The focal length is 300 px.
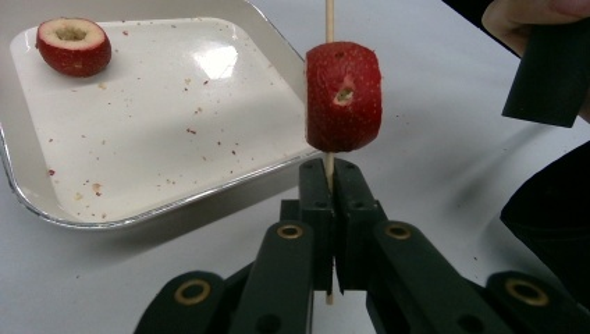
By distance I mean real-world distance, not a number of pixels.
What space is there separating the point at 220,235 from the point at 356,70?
0.093m

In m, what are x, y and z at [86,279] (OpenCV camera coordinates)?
(-0.074, 0.040, 0.106)

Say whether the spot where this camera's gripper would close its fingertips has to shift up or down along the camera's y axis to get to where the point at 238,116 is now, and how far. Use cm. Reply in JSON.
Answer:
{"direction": "up", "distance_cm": 3.6}

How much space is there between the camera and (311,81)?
0.231 ft

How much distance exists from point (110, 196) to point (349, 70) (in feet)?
0.358

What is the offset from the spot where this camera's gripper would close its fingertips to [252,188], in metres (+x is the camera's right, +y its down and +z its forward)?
(-0.031, 0.003, 0.035)

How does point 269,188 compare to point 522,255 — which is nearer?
point 269,188

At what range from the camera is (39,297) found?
100 mm

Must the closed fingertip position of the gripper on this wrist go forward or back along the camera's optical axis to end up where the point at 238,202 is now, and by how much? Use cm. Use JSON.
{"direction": "forward", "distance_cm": 2.8}

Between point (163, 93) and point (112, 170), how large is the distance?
0.053 m

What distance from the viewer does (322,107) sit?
0.226 ft

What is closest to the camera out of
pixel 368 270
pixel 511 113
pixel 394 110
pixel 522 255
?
pixel 368 270

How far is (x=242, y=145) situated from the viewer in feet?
0.520

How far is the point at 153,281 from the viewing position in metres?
0.112

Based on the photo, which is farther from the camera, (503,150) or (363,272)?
(503,150)

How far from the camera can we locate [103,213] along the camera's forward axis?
118mm

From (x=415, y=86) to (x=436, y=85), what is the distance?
2.7 centimetres

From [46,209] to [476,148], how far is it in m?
0.257

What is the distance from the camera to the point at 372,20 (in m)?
0.308

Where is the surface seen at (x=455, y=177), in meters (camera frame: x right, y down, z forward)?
(0.107, 0.007, 0.200)

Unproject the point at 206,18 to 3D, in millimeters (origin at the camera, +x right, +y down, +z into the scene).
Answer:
(-64, -107, 216)

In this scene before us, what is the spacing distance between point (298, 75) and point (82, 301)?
6.23 inches

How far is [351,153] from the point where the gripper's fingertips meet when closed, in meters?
0.076

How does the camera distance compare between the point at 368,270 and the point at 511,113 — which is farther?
the point at 511,113

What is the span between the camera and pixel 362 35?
0.922 feet

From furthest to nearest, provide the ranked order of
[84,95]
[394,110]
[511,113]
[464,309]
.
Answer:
[394,110] → [84,95] → [511,113] → [464,309]

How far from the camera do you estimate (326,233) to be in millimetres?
75
